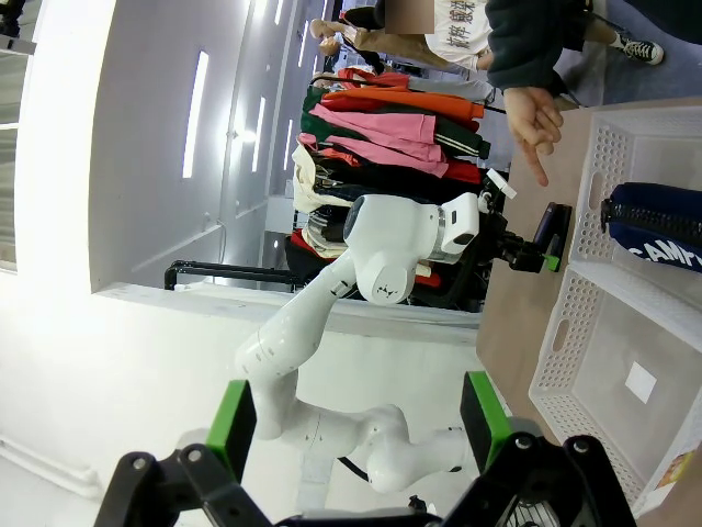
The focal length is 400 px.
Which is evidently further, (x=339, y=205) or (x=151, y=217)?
(x=151, y=217)

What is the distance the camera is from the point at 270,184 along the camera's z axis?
17.886ft

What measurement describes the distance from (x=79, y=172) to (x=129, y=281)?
0.808 meters

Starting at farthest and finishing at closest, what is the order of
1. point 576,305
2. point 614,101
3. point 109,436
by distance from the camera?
point 109,436
point 614,101
point 576,305

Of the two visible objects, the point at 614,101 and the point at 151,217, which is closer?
the point at 614,101

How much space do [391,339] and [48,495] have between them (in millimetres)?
2622

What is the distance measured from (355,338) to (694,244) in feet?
5.713

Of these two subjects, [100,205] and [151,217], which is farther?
[151,217]

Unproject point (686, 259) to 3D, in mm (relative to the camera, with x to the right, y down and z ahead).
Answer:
(347, -10, 311)

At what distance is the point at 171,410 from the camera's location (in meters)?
1.888

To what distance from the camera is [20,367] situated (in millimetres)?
1819

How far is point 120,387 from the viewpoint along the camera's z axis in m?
1.856

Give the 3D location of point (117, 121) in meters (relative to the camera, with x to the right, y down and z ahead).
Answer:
(-1.279, -0.809, 1.812)

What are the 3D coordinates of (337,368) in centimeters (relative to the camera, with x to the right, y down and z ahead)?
(-7.5, 49.6, 196.7)

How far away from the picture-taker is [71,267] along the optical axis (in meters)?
1.713

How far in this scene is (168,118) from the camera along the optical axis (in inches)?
94.08

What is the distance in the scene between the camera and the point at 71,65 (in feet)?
4.871

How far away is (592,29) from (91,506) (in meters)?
3.825

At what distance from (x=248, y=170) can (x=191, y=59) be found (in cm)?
205.8

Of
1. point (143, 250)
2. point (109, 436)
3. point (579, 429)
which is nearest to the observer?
point (579, 429)

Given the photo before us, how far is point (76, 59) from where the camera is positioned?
4.863ft

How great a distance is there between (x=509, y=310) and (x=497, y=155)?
190.2cm

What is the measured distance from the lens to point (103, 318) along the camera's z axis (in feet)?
5.828
